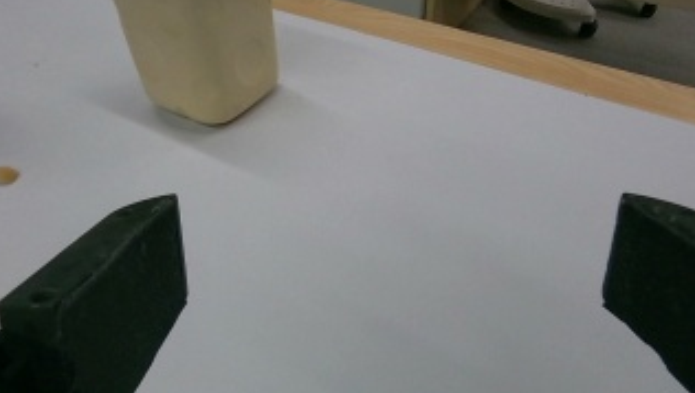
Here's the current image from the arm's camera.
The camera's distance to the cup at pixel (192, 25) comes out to 27.7 centimetres.
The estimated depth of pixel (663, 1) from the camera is 114.2 centimetres.
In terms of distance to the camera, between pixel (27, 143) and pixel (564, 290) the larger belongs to pixel (27, 143).
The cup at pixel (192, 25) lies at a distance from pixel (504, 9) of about 179.2 centimetres.
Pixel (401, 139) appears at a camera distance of 32.8 centimetres.
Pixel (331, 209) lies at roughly 28.1 centimetres from the camera.
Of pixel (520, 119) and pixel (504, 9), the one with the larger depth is pixel (504, 9).
